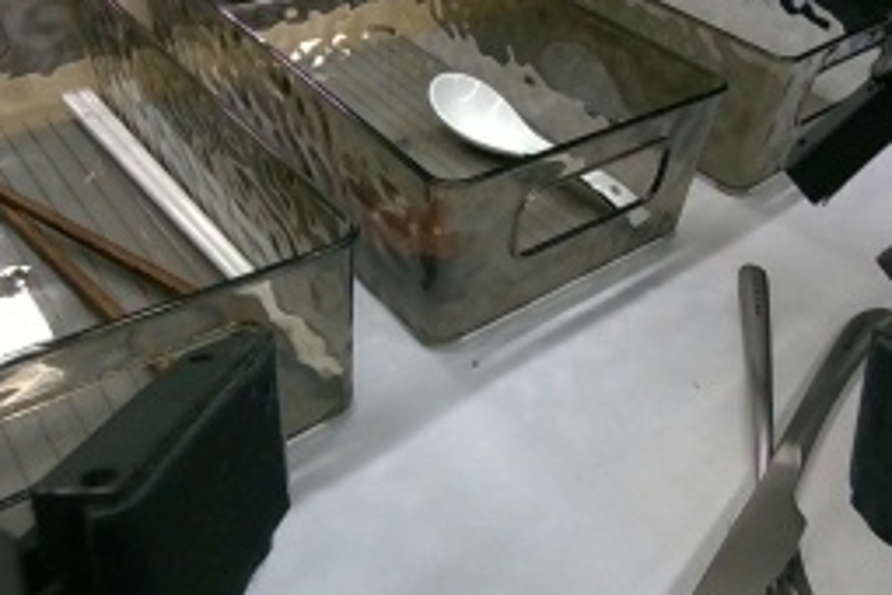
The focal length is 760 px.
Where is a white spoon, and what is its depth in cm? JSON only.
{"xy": [480, 117], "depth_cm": 39.4}
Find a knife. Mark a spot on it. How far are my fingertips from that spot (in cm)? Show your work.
Where the fingertips would meet: at (574, 369), depth ~ 11.4 cm
Knife: at (764, 533), depth ~ 23.5 cm
Ahead = object depth - fingertip depth = 23.5 - 11.4 = 12.1 cm
Right of the fingertips ~ 6.9 cm
Down from the fingertips ~ 5.9 cm
Straight-line distance = sqrt(ahead**2 + right**2 + down**2) = sqrt(12.1**2 + 6.9**2 + 5.9**2) = 15.1 cm
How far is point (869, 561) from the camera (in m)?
0.247
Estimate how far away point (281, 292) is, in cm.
20.9
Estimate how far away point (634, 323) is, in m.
0.318
